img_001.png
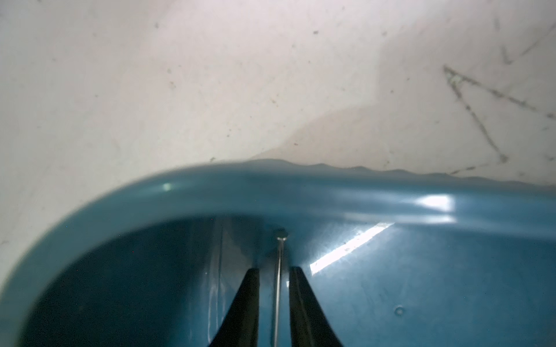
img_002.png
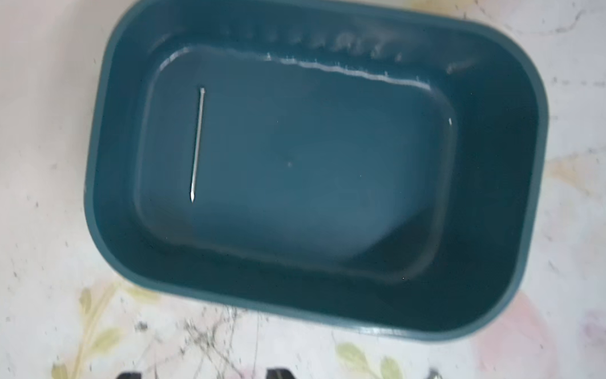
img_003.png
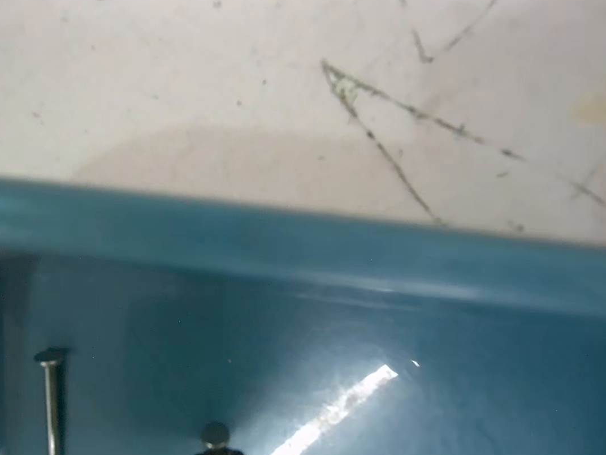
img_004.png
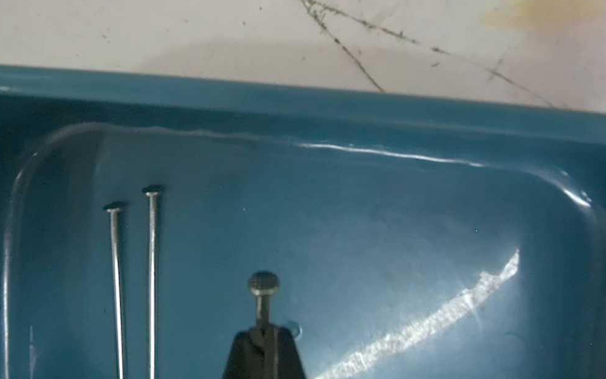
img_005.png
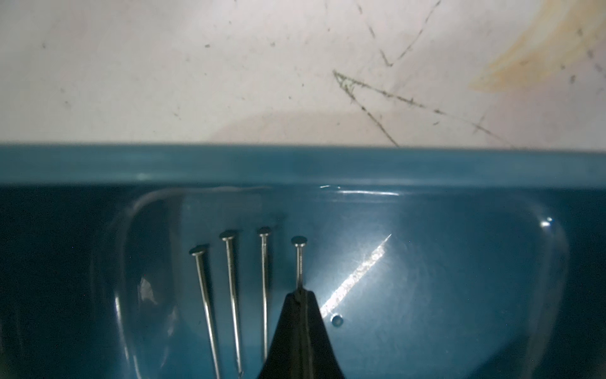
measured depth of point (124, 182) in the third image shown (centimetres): 8.9
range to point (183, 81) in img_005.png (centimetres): 9.0
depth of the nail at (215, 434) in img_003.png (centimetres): 9.8
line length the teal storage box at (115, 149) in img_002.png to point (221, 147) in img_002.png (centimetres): 7.6
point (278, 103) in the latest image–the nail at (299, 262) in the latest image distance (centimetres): 6.9
